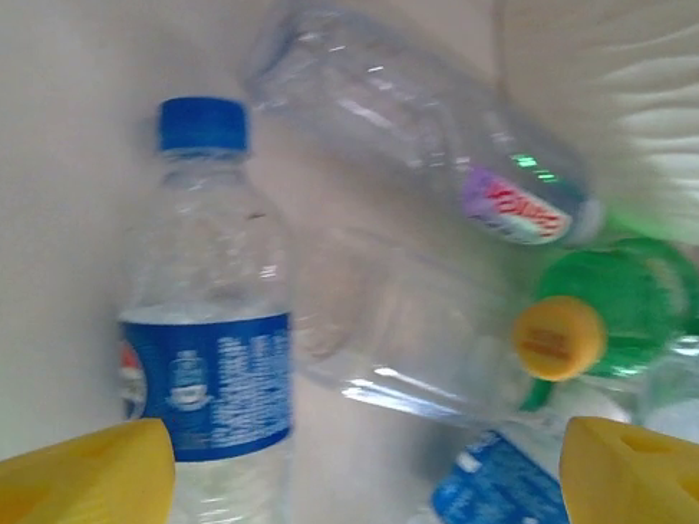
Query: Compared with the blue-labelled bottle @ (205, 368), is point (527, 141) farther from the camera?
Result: yes
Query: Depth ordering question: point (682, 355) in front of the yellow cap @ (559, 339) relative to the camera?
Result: no
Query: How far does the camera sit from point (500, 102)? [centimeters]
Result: Point (500, 102) sits about 23.5 cm away.
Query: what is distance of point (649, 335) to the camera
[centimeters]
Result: Roughly 23.9 cm.
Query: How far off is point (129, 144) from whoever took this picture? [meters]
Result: It's 0.202 m away.
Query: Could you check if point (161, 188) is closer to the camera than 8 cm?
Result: no
